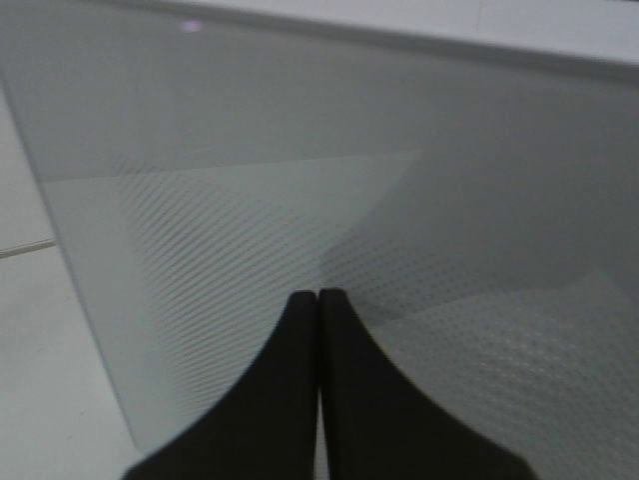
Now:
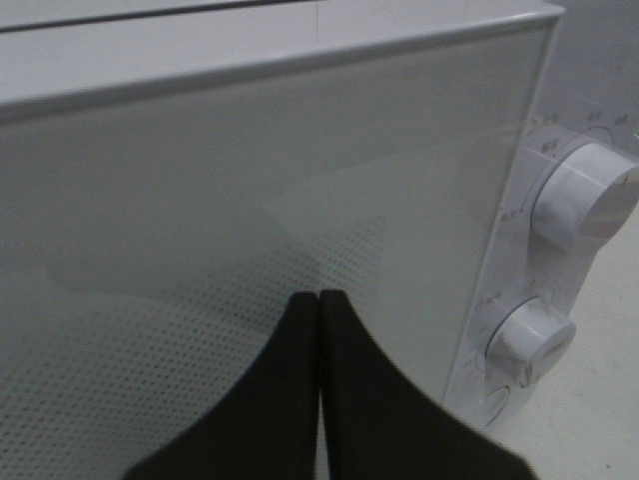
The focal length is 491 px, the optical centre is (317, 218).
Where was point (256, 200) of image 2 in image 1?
out of view
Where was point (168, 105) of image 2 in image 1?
out of view
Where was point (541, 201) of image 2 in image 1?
out of view
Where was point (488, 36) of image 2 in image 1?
out of view
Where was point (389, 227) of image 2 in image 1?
out of view
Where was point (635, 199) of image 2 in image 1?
out of view
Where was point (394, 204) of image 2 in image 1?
out of view
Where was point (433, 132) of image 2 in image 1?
out of view
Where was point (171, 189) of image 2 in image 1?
out of view
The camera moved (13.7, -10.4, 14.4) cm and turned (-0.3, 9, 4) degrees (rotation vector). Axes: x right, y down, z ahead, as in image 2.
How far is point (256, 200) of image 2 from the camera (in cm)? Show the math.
In image 1: out of view, so can't triangulate
Depth ≈ 9.9 cm
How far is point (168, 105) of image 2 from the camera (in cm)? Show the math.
In image 1: out of view, so can't triangulate
Depth ≈ 8.2 cm
